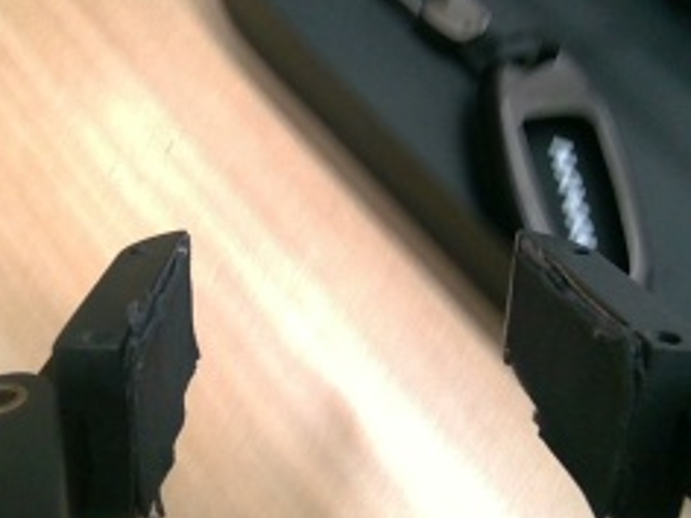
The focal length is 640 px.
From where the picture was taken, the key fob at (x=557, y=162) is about 7.6 in away.
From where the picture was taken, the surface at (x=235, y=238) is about 7.3 in away.
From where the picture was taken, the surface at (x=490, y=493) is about 6.8 in away.
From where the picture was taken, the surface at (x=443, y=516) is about 6.6 in away.
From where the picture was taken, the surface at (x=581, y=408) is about 3.3 in away.
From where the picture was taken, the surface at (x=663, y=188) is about 8.4 in away.
